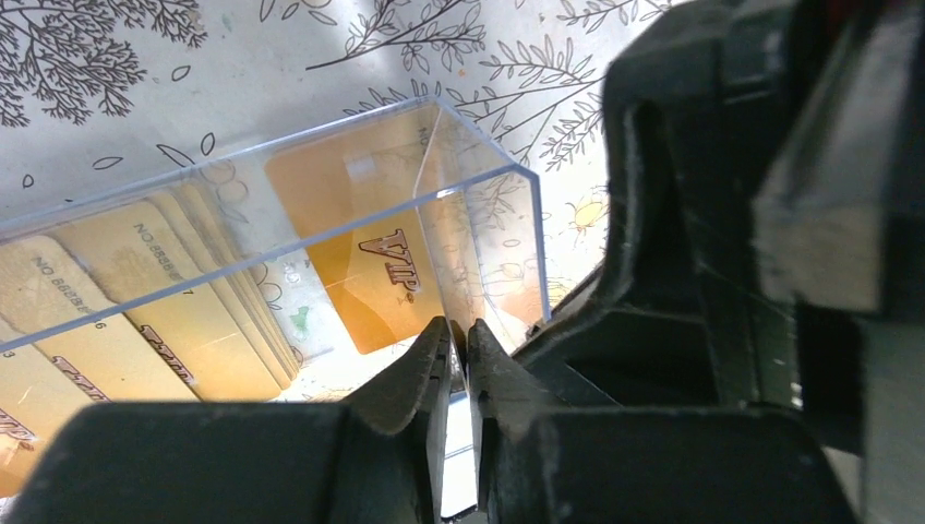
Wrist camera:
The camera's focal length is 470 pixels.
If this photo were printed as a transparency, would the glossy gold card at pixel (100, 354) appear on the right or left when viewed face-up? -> Left.
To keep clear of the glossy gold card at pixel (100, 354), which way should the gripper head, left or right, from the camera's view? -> Right.
